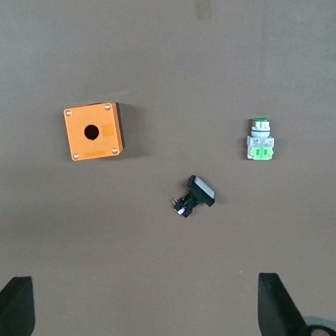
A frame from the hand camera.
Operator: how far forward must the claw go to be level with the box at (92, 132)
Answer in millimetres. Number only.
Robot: 398
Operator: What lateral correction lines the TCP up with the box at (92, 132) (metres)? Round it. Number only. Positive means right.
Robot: -0.11
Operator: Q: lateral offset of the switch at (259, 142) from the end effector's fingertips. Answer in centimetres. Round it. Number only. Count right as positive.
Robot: 14
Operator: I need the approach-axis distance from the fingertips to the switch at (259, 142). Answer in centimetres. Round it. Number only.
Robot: 42
